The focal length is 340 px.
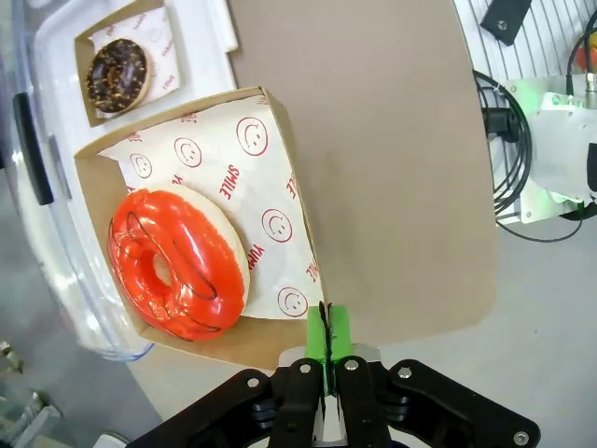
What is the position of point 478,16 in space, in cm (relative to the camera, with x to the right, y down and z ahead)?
(28.4, -33.4, 40.4)

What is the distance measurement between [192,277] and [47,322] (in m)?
2.445

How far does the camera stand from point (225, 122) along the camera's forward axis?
0.151 meters

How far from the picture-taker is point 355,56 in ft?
1.082

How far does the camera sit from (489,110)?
1.398ft

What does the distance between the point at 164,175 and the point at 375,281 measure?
1.010 ft

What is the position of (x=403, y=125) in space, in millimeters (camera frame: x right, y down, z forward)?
(116, -113, 348)

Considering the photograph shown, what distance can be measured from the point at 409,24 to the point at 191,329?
35.7 centimetres

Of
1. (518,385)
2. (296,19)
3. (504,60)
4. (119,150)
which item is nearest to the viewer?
(119,150)

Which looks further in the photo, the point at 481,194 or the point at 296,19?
the point at 481,194

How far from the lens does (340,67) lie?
336 mm

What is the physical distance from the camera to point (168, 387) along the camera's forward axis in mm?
1789

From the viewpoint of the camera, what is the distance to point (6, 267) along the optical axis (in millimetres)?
1732

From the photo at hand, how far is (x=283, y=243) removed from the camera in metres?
0.166

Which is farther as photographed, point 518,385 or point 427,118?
point 518,385

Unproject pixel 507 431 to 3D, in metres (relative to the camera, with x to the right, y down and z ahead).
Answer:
(0.056, 0.054, 0.066)

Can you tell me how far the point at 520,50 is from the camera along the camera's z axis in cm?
40.5

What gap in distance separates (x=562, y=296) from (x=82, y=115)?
1776 mm

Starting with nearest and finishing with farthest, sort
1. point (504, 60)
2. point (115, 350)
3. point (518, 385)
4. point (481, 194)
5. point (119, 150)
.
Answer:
point (119, 150), point (115, 350), point (481, 194), point (504, 60), point (518, 385)

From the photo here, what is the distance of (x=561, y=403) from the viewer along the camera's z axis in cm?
139.1

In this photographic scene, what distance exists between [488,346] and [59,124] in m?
1.677

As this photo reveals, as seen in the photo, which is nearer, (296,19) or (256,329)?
(256,329)

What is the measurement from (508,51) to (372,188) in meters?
0.345
